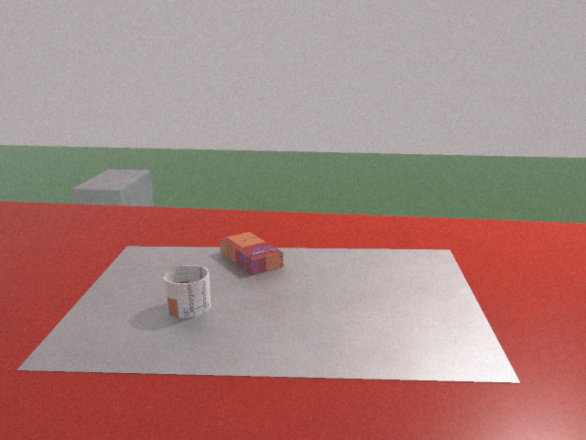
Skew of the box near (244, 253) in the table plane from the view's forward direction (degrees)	33
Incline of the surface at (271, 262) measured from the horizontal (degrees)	90
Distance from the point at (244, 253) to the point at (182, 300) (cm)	12.3
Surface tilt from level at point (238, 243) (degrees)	0
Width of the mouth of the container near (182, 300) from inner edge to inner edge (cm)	4.1
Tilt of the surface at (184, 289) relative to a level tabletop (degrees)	90
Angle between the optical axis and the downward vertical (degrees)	71
